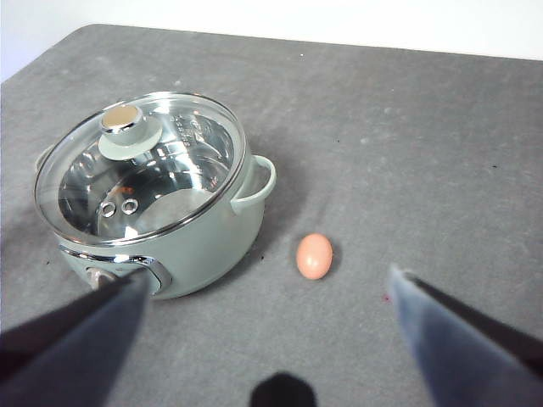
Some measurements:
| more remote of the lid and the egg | The lid. |
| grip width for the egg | 4cm. |
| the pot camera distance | 52cm. |
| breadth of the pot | 24cm. |
